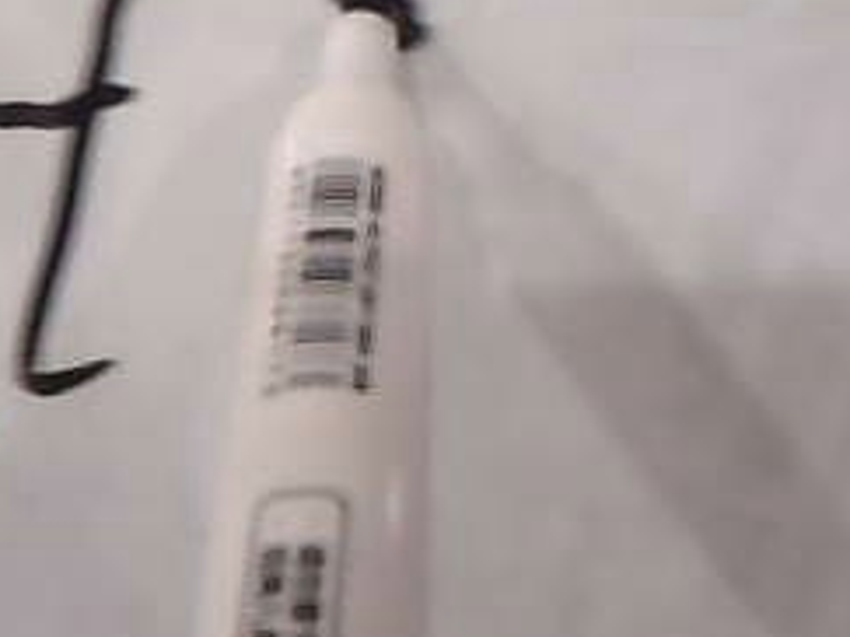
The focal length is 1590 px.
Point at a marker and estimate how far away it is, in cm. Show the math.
Position in the image: (309, 467)
Edges: (213, 509), (423, 514)
Apparent span = √((423 − 213)² + (514 − 509)²) = 210 px
True span ≈ 1.4 cm
Depth = focal length × true span / apparent span = 1590 × 1.4 / 210 = 10.6 cm
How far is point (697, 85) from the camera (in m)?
0.150
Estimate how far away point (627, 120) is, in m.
0.153
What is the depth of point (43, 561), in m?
0.194
